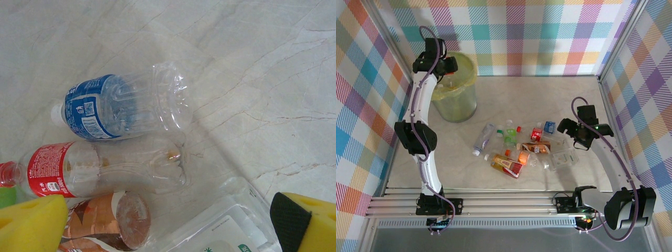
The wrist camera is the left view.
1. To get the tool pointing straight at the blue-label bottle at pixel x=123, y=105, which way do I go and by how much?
left 1.5 inches, up 0.4 inches
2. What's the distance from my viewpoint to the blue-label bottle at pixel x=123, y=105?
7.0 inches
